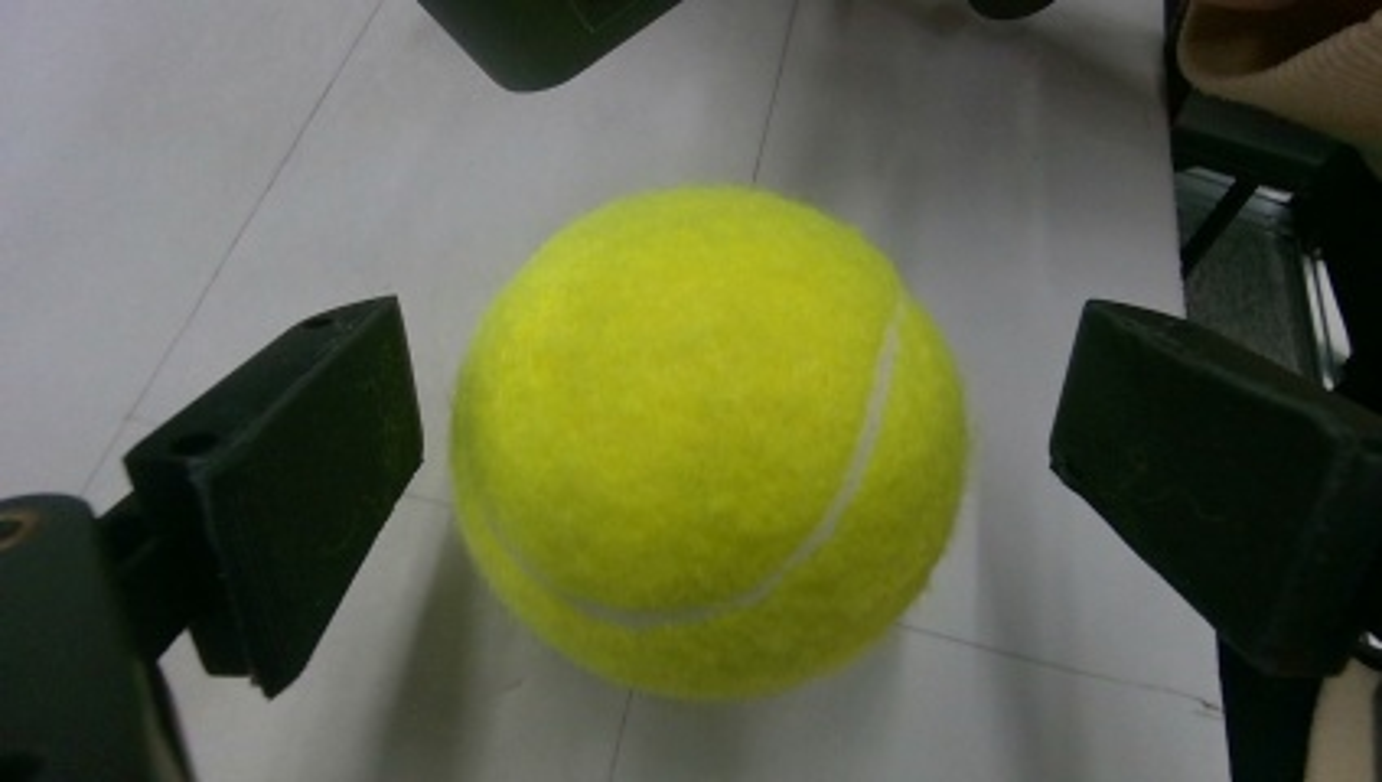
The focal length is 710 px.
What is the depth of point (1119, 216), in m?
0.179
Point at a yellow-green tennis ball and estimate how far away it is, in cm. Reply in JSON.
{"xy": [708, 425], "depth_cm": 6.8}
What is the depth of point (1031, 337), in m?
0.159
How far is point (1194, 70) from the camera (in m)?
0.182
